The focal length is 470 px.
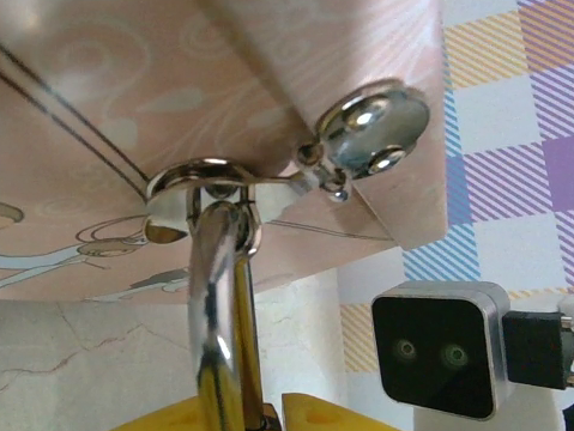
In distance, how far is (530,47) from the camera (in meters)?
0.62

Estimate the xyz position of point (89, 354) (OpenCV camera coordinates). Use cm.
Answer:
(-7.0, 5.0, 15.9)

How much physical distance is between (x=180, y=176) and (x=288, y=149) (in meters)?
0.02

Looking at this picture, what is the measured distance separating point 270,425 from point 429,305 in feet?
0.33

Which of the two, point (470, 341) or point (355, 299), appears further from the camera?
point (355, 299)

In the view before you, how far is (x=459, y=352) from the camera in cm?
15.8

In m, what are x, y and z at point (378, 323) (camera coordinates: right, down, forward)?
(0.033, 0.040, 0.175)

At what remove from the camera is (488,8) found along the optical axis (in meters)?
0.64

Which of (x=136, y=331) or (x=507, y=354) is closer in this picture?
(x=507, y=354)

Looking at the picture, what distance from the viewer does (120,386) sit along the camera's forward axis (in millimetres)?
172

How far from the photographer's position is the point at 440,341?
162 mm

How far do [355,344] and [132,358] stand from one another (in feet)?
1.55

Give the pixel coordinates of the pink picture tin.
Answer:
(110, 98)

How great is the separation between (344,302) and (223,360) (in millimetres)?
587

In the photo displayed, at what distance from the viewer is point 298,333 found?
1.304 feet

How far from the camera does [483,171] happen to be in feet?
2.00

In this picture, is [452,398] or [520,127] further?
[520,127]

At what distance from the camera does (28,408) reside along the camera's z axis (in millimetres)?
131
